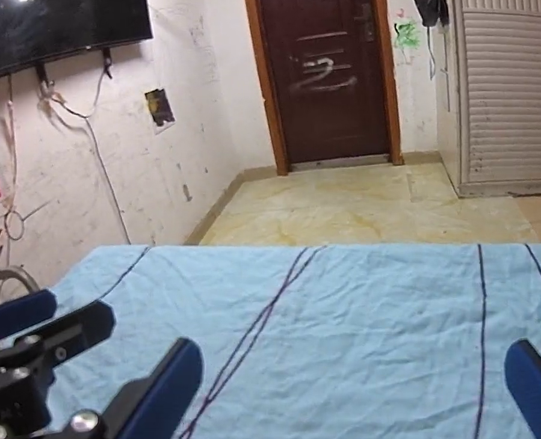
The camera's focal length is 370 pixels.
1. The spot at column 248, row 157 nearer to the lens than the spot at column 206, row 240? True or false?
False.
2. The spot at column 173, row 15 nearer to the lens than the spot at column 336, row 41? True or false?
True.
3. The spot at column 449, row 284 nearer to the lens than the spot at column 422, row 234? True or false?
True.
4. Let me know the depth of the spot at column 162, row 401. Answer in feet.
About 0.3 feet.
